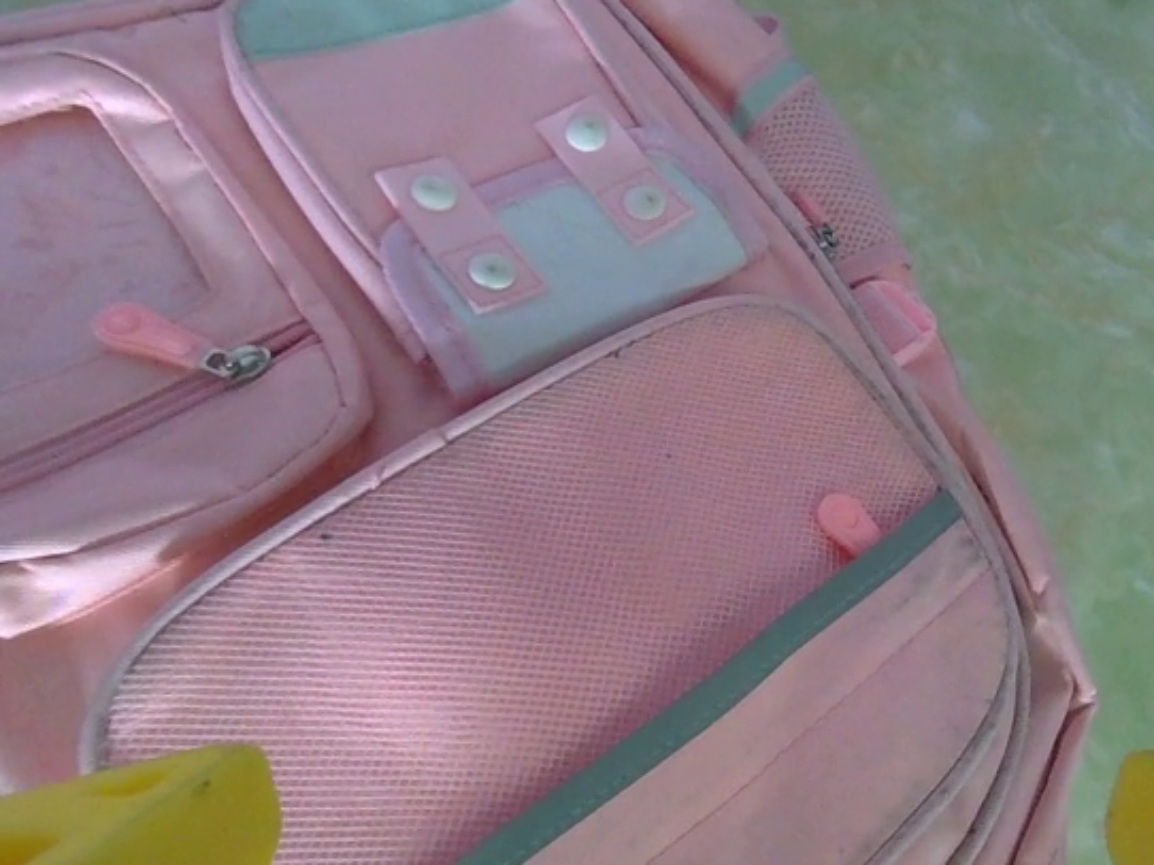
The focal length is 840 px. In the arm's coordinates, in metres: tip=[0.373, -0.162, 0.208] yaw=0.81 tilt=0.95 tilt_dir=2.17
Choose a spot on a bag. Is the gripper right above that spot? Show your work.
Bag: pixel (646, 659)
Going straight down, the gripper lands at: (562, 785)
Offset right in the image: about 0.020 m
Offset up in the image: about 0.031 m
Image right, in the arm's axes = (cos(yaw), sin(yaw)) = (cos(0.81), sin(0.81)) = (0.689, 0.724)
Image up, in the arm's axes = (-sin(yaw), cos(yaw)) = (-0.724, 0.689)
Move = offset right * image right + offset up * image up = 0.020 * (0.689, 0.724) + 0.031 * (-0.724, 0.689) = (-0.009, 0.036) m
Goal = tip + move = (0.373, -0.162) + (-0.009, 0.036) = (0.364, -0.126) m
Length of the move = sqrt((-0.009)^2 + 0.036^2) = 0.037 m
Lined up (within 0.02 m)? 0.037 >= 0.02, so no
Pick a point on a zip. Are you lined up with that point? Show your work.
Zip: pixel (73, 446)
Going straight down, the gripper lands at: (562, 785)
Offset right in the image: about -0.125 m
Offset up in the image: about 0.077 m
Image right, in the arm's axes = (cos(yaw), sin(yaw)) = (cos(0.81), sin(0.81)) = (0.689, 0.724)
Image up, in the arm's axes = (-sin(yaw), cos(yaw)) = (-0.724, 0.689)
Move = offset right * image right + offset up * image up = -0.125 * (0.689, 0.724) + 0.077 * (-0.724, 0.689) = (-0.142, -0.037) m
Goal = tip + move = (0.373, -0.162) + (-0.142, -0.037) = (0.231, -0.199) m
Length of the move = sqrt((-0.142)^2 + (-0.037)^2) = 0.147 m
Lined up (within 0.02 m)? 0.147 >= 0.02, so no
